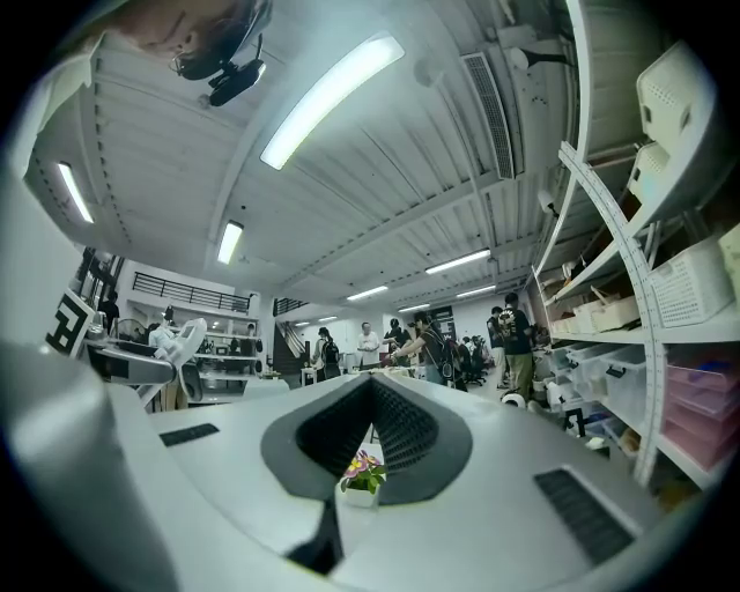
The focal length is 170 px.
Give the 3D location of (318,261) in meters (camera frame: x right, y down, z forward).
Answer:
(-1.119, -0.550, 3.424)

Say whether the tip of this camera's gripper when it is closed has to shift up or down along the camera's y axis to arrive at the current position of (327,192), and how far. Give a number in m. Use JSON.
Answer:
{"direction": "up", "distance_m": 1.206}

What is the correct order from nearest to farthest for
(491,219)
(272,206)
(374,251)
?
1. (272,206)
2. (491,219)
3. (374,251)

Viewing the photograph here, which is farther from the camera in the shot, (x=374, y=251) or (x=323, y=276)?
(x=323, y=276)

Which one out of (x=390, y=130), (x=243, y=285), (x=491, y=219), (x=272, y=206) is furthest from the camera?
(x=243, y=285)

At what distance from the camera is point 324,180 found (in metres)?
1.74

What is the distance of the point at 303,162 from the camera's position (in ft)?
4.83

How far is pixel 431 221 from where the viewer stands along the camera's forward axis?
2.50 metres

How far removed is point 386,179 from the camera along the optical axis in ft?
5.88

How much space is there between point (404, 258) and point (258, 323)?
145.64 inches

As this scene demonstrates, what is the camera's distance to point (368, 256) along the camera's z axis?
3402mm

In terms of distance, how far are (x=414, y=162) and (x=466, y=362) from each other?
453.0 cm

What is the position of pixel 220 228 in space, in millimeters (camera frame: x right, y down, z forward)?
(-2372, -938, 2108)

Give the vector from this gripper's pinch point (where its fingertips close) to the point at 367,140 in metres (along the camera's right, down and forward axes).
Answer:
(-0.056, -1.432, 1.229)

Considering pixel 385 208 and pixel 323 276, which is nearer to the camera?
pixel 385 208

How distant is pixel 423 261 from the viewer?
3.77 meters

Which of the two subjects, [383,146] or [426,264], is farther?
[426,264]

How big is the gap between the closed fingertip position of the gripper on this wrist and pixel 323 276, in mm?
4256

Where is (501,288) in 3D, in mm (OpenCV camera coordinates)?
(3668, -15, 4394)

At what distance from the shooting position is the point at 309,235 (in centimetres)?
264.4

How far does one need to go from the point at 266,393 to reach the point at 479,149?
162.10 inches

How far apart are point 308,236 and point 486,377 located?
17.967 feet

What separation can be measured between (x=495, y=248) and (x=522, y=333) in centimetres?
196.7

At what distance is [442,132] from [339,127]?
942 millimetres

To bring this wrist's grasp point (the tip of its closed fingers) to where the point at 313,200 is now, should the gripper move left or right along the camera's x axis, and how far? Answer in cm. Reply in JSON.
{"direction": "left", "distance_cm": 74.3}

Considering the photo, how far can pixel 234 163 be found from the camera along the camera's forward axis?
1115 mm

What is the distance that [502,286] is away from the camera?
14.260 ft
